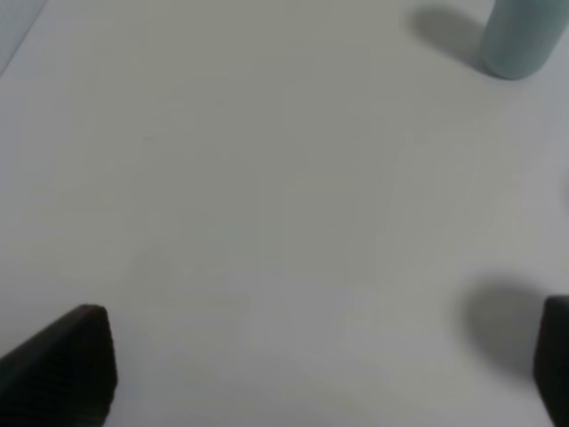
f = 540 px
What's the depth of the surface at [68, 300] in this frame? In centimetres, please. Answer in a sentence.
Seen from the camera, the surface at [68, 300] lies at a depth of 32.2 centimetres.

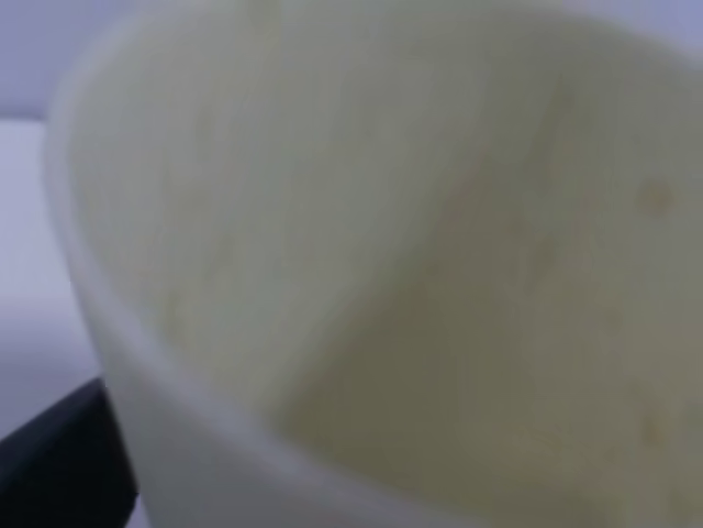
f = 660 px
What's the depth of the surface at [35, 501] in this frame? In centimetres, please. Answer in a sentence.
Seen from the camera, the surface at [35, 501] lies at a depth of 9.1 centimetres.

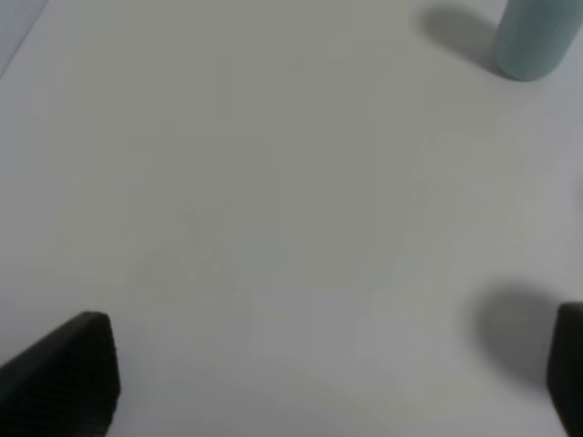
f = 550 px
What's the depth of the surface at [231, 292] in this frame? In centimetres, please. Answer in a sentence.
Seen from the camera, the surface at [231, 292] lies at a depth of 33.8 centimetres.

